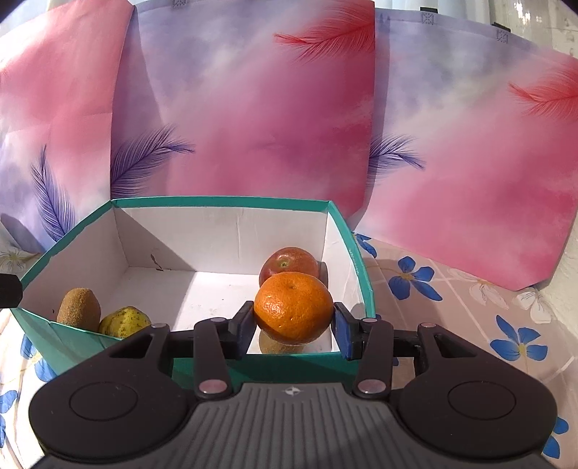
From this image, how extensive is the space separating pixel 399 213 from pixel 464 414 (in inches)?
16.20

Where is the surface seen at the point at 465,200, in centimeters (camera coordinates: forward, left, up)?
(34.7, -26.5, 6.6)

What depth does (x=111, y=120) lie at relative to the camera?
29.6 centimetres

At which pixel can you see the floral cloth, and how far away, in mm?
[469,306], 307 mm

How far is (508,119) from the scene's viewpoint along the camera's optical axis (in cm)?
26.4

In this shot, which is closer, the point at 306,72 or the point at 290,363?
the point at 290,363

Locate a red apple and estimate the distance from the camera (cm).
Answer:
[289,261], 29.3 cm

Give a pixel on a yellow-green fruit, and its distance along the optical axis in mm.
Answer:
(124,321), 191 mm

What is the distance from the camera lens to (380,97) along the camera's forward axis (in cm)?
36.0

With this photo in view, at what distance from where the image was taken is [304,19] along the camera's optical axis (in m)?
0.279

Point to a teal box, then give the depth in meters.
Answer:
(355, 254), 0.211 meters

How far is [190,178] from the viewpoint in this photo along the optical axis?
0.382 m

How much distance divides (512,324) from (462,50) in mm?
404

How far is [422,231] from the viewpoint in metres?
0.403

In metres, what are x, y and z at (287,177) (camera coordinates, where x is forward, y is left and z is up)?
(0.402, 0.007, 0.100)

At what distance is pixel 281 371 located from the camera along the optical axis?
128 millimetres

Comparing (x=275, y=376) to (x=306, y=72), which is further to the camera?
(x=306, y=72)

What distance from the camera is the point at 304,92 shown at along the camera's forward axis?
0.338 meters

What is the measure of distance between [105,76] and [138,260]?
0.931 ft

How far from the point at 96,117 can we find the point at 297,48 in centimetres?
30.7

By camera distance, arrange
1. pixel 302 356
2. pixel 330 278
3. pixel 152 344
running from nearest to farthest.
1. pixel 152 344
2. pixel 302 356
3. pixel 330 278
